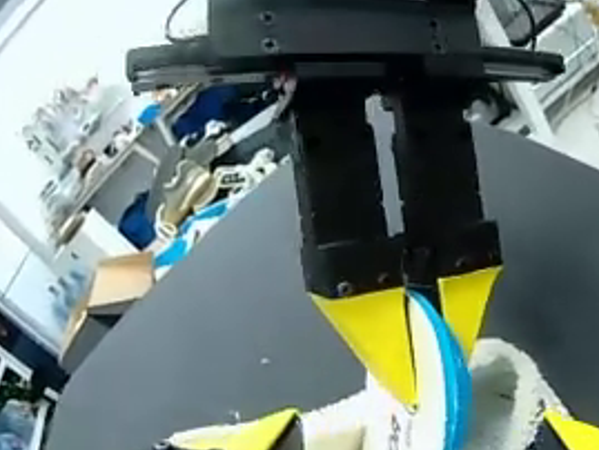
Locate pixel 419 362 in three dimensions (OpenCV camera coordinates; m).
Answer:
(0.033, 0.039, 0.125)

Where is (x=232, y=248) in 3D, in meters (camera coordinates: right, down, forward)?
(-0.075, 0.025, 0.522)

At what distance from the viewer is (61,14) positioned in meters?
3.945

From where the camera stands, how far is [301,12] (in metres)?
0.110

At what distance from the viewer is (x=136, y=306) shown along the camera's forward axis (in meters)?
0.639

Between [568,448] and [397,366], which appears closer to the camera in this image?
[568,448]

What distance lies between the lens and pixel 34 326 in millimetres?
3454

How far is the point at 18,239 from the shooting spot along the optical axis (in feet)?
13.205

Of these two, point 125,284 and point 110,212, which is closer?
point 125,284

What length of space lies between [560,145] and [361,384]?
4.778 ft

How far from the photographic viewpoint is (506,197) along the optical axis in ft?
0.899

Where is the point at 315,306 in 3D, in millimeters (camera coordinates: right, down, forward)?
(10, 58, 335)

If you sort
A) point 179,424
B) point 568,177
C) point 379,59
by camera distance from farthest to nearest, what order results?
point 179,424 → point 568,177 → point 379,59

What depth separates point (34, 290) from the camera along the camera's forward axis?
3732 millimetres

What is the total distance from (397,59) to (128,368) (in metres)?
0.506

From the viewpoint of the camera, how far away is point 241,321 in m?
0.396

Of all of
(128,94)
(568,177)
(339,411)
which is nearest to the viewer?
(339,411)

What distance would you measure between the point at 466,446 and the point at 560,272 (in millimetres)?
117

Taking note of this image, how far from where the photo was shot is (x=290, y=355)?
0.316 m

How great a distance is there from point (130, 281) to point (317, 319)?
1.210 meters

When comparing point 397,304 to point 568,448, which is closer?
point 568,448

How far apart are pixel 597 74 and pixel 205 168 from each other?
4.692 feet

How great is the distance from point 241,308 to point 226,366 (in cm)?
6.1
